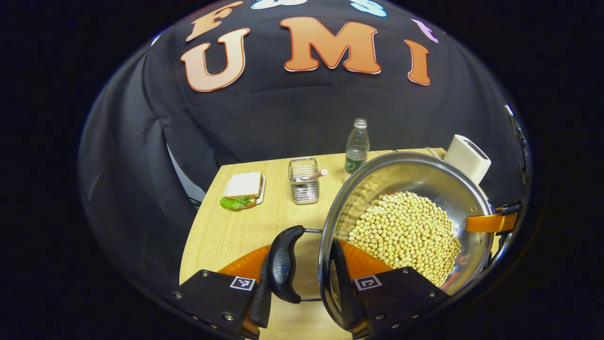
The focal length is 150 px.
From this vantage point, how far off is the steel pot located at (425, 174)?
18.3 centimetres
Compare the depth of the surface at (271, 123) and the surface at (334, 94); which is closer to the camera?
the surface at (334, 94)
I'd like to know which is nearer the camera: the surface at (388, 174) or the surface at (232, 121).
the surface at (388, 174)
